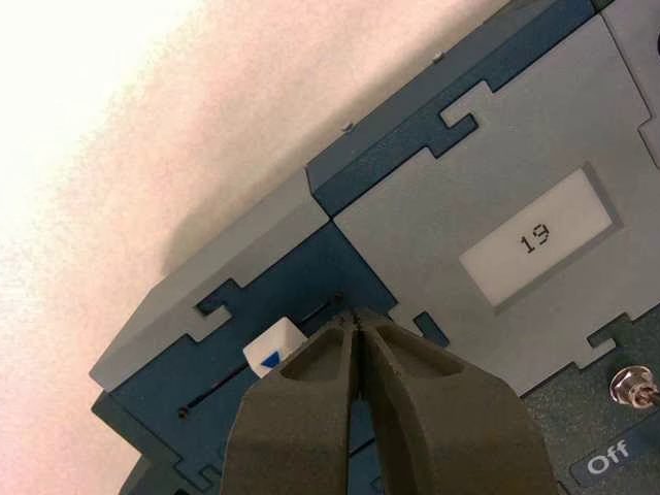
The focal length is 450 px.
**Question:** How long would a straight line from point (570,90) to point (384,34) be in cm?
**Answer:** 10.0

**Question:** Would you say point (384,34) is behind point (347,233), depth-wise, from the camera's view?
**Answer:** yes

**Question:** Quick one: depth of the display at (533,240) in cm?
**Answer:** 15.2

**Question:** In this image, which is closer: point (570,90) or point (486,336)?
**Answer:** point (570,90)

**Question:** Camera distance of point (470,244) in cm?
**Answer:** 15.0

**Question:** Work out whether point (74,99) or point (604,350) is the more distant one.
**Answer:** point (74,99)

